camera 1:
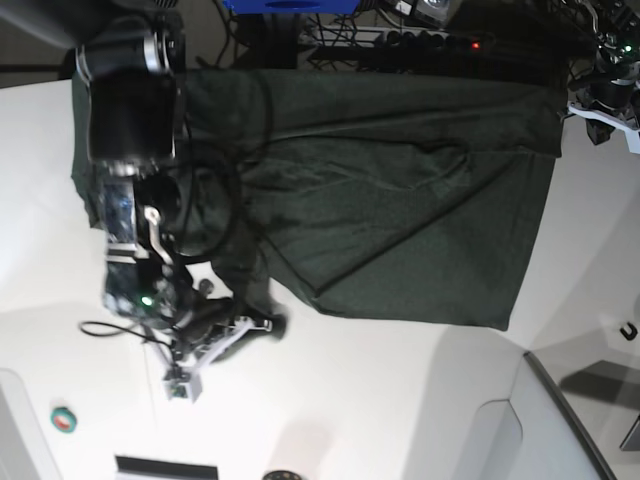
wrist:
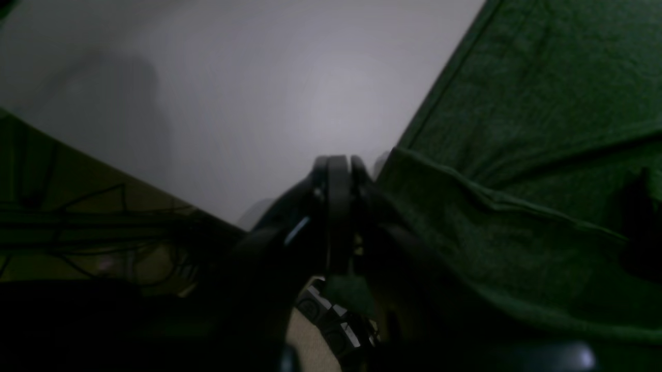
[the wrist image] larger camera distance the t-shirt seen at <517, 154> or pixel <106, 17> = pixel <106, 17>
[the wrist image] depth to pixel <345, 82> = 20 cm
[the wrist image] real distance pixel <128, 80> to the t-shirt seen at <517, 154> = 29 cm
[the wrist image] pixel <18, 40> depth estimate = 23 cm
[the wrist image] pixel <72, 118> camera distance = 21 cm
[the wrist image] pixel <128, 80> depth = 21 cm
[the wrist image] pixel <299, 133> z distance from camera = 20 cm
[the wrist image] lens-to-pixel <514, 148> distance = 18 cm
